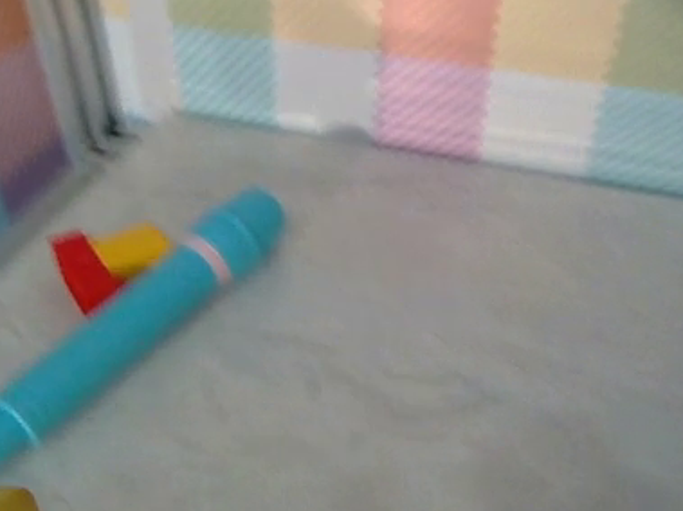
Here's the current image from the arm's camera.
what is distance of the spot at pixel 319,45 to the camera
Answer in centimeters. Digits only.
56.2
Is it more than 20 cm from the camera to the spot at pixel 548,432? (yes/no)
Yes
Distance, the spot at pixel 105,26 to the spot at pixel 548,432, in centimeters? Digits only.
48.3
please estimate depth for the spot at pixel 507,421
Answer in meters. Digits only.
0.371
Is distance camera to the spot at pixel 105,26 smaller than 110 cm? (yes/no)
Yes
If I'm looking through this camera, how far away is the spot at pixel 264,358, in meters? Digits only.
0.406
